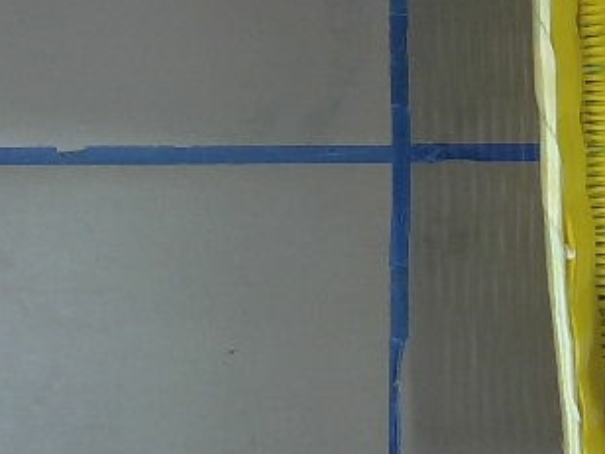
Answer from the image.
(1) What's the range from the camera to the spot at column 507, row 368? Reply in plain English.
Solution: The spot at column 507, row 368 sits 50.0 centimetres from the camera.
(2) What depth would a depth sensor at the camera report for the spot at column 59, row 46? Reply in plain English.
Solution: The depth at the spot at column 59, row 46 is 49.3 centimetres.
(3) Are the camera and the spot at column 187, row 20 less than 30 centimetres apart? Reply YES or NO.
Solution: NO
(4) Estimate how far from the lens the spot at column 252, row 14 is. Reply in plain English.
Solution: From the viewpoint of this photo, the spot at column 252, row 14 is 49.0 centimetres away.
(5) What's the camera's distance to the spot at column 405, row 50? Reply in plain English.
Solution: In camera coordinates, the spot at column 405, row 50 has a depth of 48.9 centimetres.
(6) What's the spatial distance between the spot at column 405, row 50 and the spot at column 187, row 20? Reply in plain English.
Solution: Measured in 3D, the distance from the spot at column 405, row 50 to the spot at column 187, row 20 is 11.9 centimetres.
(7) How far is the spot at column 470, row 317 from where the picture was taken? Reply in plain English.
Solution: The spot at column 470, row 317 has a depth from the camera of 49.9 centimetres.
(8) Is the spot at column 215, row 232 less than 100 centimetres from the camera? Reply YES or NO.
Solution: YES
